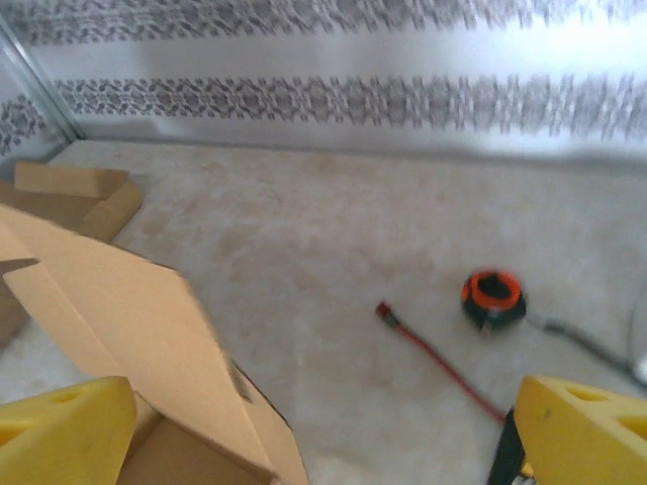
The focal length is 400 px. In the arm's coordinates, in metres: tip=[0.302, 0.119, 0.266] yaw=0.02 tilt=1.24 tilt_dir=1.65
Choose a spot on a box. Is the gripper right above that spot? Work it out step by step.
Box: pixel (122, 313)
Spot straight below the gripper: below the picture
Gap right in the picture ≈ -0.128 m
Gap up in the picture ≈ 0.090 m
Picture right, in the arm's axes = (cos(yaw), sin(yaw)) = (cos(0.02), sin(0.02)) = (1.000, 0.020)
Picture up, in the arm's axes = (-sin(yaw), cos(yaw)) = (-0.020, 1.000)
Move = gap right · picture right + gap up · picture up = -0.128 · (1.000, 0.020) + 0.090 · (-0.020, 1.000) = (-0.130, 0.087) m
Goal = tip + move = (0.302, 0.119) + (-0.130, 0.087) = (0.172, 0.206) m
Distance to move = √((-0.130)² + 0.087²) = 0.156 m
Lined up (within 0.02 m)? 0.156 ≥ 0.02, so no
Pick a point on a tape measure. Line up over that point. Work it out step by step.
Tape measure: pixel (492, 297)
Spot straight below the gripper: below the picture
Gap right in the picture ≈ 0.117 m
Gap up in the picture ≈ 0.182 m
Picture right, in the arm's axes = (cos(yaw), sin(yaw)) = (cos(0.02), sin(0.02)) = (1.000, 0.020)
Picture up, in the arm's axes = (-sin(yaw), cos(yaw)) = (-0.020, 1.000)
Move = gap right · picture right + gap up · picture up = 0.117 · (1.000, 0.020) + 0.182 · (-0.020, 1.000) = (0.113, 0.184) m
Goal = tip + move = (0.302, 0.119) + (0.113, 0.184) = (0.415, 0.303) m
Distance to move = √(0.113² + 0.184²) = 0.216 m
Lined up before the move (within 0.02 m)? 0.216 ≥ 0.02, so no
